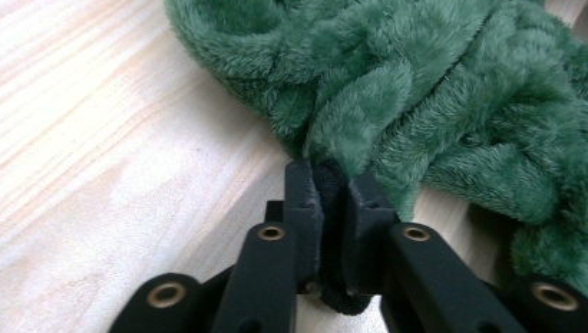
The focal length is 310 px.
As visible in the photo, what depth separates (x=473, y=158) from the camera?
92 millimetres

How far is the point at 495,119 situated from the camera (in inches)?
3.78

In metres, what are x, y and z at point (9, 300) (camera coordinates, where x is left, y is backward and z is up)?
(0.088, -0.097, -0.041)

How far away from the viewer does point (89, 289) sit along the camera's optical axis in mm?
100

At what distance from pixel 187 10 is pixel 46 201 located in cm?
8.2

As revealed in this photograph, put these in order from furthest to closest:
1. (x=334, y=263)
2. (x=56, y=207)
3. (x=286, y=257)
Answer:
(x=56, y=207) > (x=334, y=263) > (x=286, y=257)

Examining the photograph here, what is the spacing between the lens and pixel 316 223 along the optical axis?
0.077 meters

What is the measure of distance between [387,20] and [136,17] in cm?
11.1

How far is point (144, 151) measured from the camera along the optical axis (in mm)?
118

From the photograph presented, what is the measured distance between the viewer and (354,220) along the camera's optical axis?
77 millimetres

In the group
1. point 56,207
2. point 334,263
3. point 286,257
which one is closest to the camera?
point 286,257

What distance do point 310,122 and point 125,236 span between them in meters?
0.074

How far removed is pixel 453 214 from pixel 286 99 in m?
0.081

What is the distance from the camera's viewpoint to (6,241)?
0.102m

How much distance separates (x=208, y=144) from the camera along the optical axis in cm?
12.1

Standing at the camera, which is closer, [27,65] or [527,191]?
[527,191]

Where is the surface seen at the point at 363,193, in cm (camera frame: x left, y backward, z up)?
(-1.8, -8.1, -0.7)

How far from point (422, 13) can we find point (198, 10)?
65 millimetres

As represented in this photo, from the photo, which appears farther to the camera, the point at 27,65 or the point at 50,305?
the point at 27,65

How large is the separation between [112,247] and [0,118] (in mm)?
67

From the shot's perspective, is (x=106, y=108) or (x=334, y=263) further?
(x=106, y=108)

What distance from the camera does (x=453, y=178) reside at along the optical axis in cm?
9.5

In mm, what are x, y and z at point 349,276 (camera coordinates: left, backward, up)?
(-14, -77, -27)
